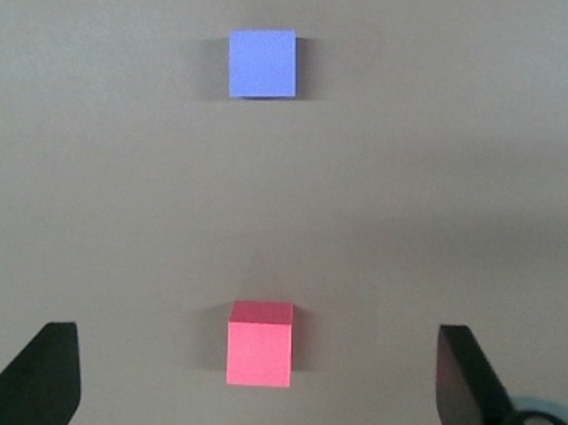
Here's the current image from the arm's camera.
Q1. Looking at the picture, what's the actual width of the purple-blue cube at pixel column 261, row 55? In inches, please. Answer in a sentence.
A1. To fit around the purple-blue cube at pixel column 261, row 55, the fingers should spread 2.3in.

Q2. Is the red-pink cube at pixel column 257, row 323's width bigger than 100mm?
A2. no

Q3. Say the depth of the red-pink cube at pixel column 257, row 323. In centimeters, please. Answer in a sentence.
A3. From the viewpoint of this photo, the red-pink cube at pixel column 257, row 323 is 58.0cm away.

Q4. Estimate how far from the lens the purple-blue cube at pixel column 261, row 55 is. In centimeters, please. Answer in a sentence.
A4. The depth of the purple-blue cube at pixel column 261, row 55 is 55.9cm.

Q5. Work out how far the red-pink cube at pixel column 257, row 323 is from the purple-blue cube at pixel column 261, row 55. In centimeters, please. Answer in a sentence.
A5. As the crow flies, the red-pink cube at pixel column 257, row 323 to the purple-blue cube at pixel column 261, row 55 is 25.3cm.

